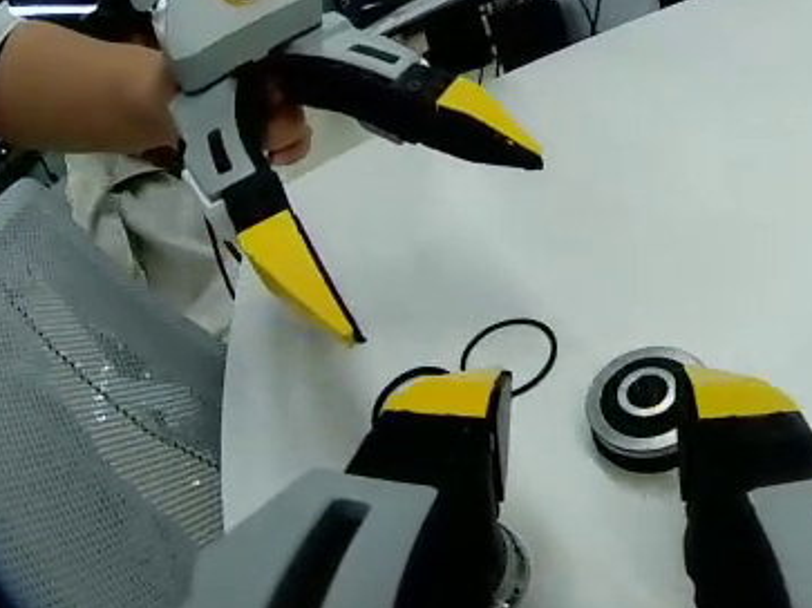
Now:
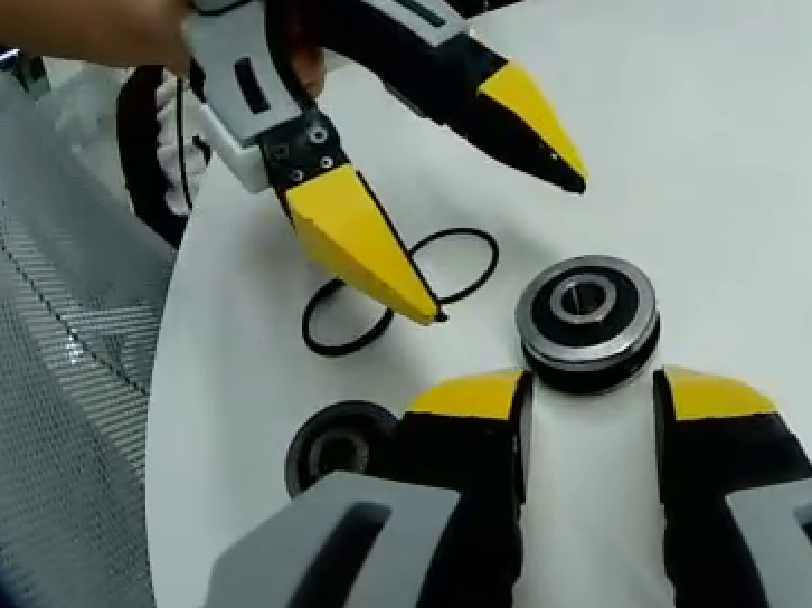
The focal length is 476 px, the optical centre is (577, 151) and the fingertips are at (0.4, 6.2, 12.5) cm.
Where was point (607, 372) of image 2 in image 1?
[668, 457]
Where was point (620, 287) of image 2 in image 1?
[677, 375]
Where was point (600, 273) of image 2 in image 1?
[661, 365]
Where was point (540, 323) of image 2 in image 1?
[608, 415]
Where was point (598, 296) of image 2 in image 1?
[661, 389]
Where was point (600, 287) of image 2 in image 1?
[662, 379]
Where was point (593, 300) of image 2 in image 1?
[657, 394]
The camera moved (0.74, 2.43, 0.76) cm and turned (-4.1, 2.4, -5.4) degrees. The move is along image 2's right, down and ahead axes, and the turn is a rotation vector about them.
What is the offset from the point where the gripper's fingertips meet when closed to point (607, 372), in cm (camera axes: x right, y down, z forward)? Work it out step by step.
Match in image 1: (668, 457)
Lens distortion: too large to triangulate
Depth ~ 12.1 cm
Right of the camera ~ 0.8 cm
Down from the camera ~ 6.1 cm
From the fingertips = (right, down, depth) - fingertips = (0.8, 6.1, 12.1) - (0.4, 6.2, 12.5) = (0.4, -0.1, -0.4) cm
Between the fingers? yes
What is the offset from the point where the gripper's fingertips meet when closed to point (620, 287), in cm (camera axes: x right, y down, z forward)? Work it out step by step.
Match in image 1: (677, 375)
Lens distortion: too large to triangulate
Depth ~ 13.6 cm
Right of the camera = (x - centre x) * depth / focal length = (620 - 577) * 13.6 / 476 = 1.2 cm
Down from the camera = (y - centre y) * depth / focal length = (287 - 151) * 13.6 / 476 = 3.9 cm
From the fingertips = (right, down, depth) - fingertips = (1.2, 3.9, 13.6) - (0.4, 6.2, 12.5) = (0.8, -2.3, 1.1) cm
Between the fingers? no
